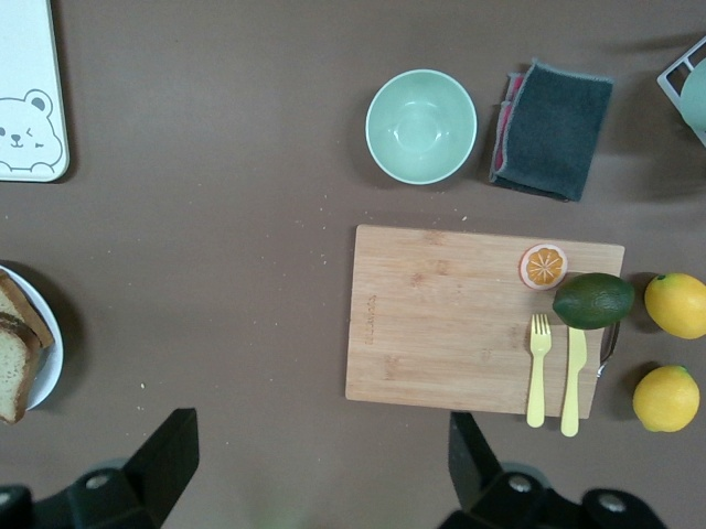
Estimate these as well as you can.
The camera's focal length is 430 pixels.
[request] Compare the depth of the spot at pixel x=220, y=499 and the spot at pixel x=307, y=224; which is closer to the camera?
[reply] The spot at pixel x=307, y=224
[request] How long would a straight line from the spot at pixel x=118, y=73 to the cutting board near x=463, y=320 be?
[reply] 52.5 centimetres
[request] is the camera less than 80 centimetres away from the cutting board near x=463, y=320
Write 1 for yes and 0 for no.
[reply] 1
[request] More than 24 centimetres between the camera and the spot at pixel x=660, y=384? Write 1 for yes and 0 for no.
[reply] 1
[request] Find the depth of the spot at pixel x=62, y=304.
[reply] 58.8 centimetres
